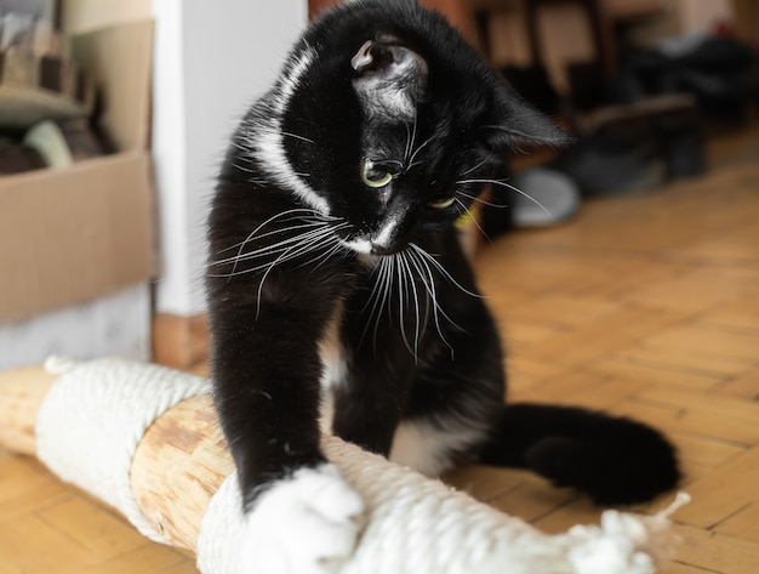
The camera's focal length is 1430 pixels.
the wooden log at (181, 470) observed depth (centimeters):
76
